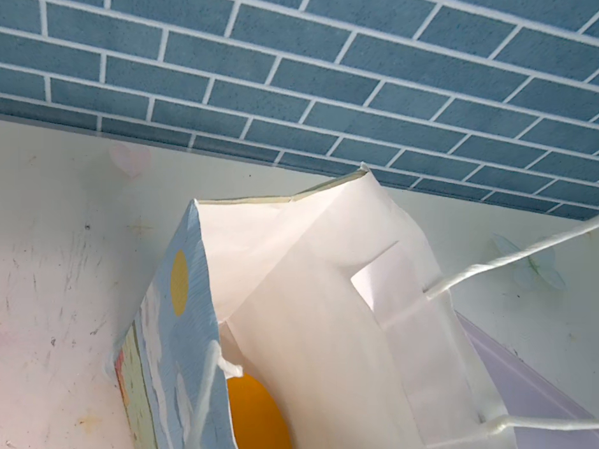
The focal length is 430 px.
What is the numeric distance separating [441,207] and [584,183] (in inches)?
8.04

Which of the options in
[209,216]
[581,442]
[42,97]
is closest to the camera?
[209,216]

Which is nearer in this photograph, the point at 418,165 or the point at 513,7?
the point at 513,7

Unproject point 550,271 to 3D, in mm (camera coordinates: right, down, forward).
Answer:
(347, 76, 764)

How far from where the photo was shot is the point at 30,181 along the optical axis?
457 mm

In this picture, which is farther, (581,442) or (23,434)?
(581,442)

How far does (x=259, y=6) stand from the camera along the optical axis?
1.589 ft

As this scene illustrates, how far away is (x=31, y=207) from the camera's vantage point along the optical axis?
1.446ft

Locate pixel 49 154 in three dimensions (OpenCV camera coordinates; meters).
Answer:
(-0.301, -0.086, 0.487)

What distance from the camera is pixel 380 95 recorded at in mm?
599

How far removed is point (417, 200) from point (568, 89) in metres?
0.183

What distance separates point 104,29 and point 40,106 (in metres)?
0.132

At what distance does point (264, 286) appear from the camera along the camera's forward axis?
1.157ft

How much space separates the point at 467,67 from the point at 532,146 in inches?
7.31

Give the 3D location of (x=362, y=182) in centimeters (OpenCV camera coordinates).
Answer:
(2.9, -1.8, 25.7)

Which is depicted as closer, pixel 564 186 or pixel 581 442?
pixel 581 442

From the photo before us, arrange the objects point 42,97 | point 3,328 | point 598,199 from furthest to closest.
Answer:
point 598,199 > point 42,97 > point 3,328

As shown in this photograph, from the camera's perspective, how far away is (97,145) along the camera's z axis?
523 mm

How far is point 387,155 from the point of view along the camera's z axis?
2.230 feet

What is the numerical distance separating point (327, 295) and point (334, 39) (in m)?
0.318

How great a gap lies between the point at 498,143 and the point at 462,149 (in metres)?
0.040

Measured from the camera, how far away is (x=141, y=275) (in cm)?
46.0

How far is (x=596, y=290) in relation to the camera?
0.786 m
